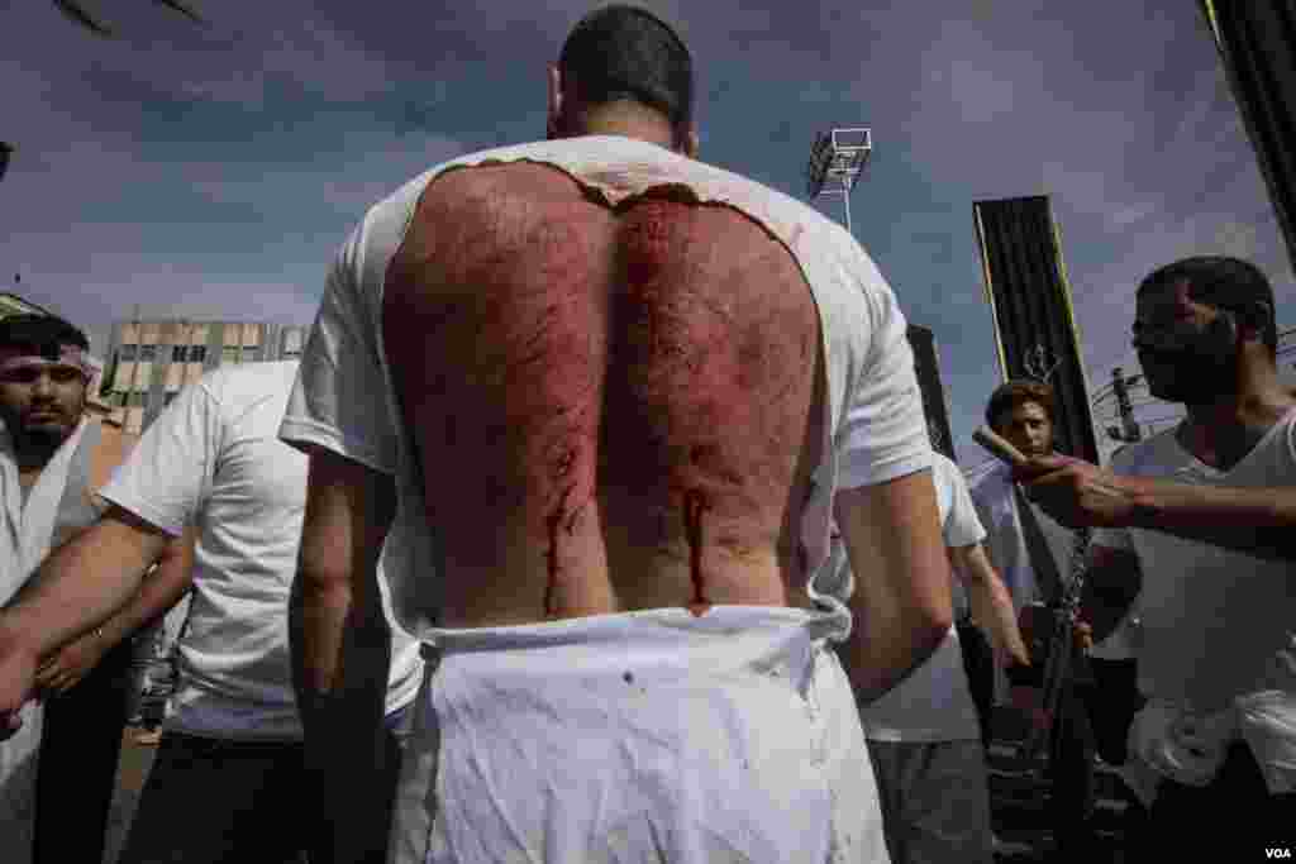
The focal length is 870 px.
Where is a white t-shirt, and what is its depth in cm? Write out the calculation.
Location: (611, 172)
Edges: (301, 375), (903, 323)
Size in the image = √((903 − 301)² + (375 − 323)²) = 604 px
True size ≈ 52.0 cm
Distance = focal length × true size ÷ size in the image = 870 × 52.0 ÷ 604 = 74.9 cm
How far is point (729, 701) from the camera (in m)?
0.622
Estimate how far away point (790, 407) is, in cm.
71.4
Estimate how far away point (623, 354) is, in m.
0.692
